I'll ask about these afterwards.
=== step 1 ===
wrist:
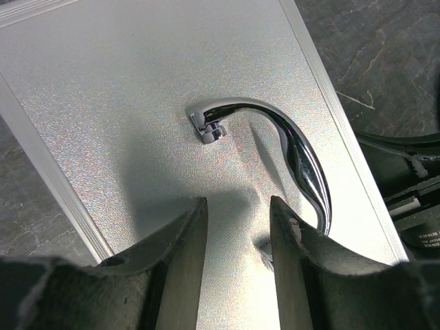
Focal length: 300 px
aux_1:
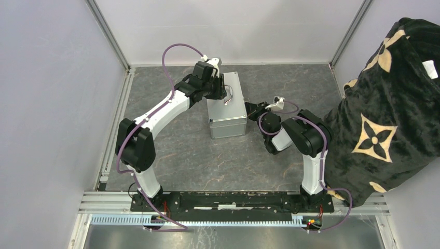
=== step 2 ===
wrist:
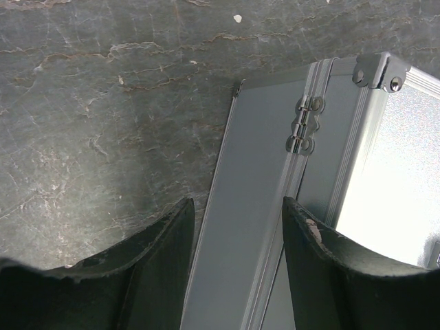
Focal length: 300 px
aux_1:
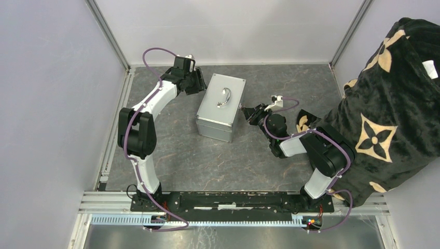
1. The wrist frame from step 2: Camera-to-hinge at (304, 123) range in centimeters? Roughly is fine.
About 15 cm.
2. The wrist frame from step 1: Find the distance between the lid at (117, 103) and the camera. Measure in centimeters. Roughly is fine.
Depth: 14 cm.
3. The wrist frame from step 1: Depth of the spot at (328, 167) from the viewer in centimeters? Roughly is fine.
That's 17 cm.
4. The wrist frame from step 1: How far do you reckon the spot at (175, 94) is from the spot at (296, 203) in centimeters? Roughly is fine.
Approximately 9 cm.
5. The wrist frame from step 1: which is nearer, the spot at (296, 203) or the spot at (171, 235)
The spot at (171, 235) is closer to the camera.
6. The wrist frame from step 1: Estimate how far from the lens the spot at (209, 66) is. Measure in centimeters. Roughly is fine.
Close to 15 cm.
